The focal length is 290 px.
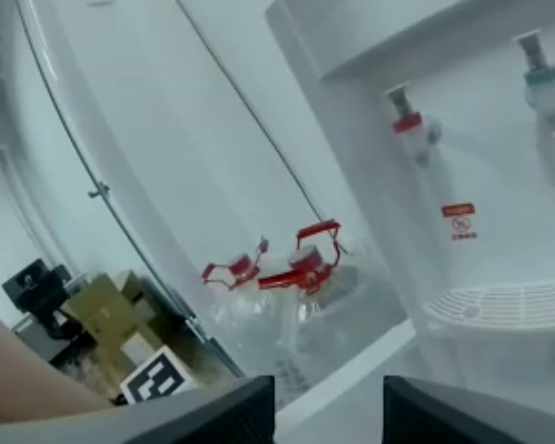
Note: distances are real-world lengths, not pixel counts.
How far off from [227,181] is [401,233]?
0.640 meters

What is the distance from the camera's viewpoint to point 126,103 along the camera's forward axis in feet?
2.560

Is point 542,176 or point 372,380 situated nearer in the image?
point 542,176

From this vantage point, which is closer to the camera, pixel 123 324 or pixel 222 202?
pixel 222 202

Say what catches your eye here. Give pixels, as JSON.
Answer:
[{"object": "water dispenser", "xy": [483, 82]}]

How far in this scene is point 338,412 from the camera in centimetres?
36.9

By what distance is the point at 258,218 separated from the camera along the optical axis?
85.8cm

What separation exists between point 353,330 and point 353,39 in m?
0.415

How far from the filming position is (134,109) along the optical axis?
791mm

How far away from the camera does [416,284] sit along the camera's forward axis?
320 millimetres

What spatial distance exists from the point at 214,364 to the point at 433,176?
55.91 inches

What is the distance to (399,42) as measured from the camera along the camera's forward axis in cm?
20.6

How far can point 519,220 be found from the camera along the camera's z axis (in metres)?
0.223

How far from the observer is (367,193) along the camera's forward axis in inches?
11.89

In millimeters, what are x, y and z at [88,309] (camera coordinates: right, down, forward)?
(-872, 383, 1206)

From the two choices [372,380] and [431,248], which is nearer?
[431,248]

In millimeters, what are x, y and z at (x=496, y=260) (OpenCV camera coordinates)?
(236, 40, 256)

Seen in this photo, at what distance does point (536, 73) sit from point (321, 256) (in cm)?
43.2
